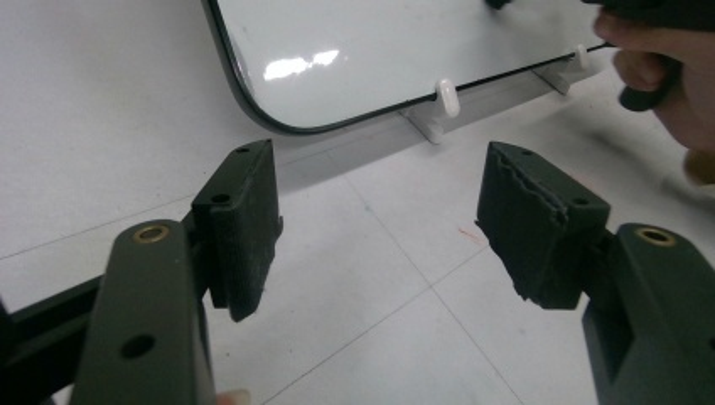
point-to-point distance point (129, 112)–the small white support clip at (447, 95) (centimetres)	17.1
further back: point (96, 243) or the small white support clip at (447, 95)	small white support clip at (447, 95)
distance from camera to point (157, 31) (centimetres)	22.7
